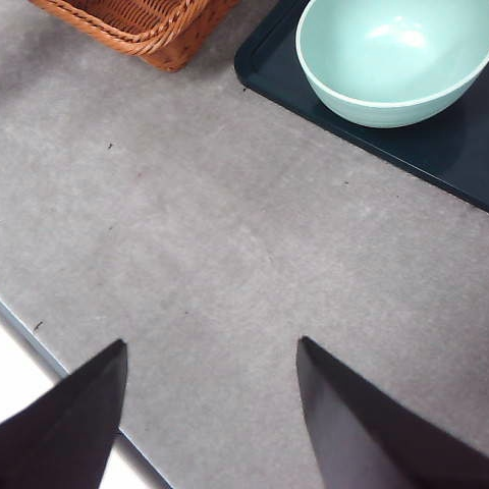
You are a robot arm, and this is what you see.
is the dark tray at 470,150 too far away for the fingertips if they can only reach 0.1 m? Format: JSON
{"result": true}
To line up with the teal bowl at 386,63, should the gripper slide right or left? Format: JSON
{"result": "right"}
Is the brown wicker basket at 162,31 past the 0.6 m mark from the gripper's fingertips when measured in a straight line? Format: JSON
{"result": false}
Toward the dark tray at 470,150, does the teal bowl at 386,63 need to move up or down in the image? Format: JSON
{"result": "down"}
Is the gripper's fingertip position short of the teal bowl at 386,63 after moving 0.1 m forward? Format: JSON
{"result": true}
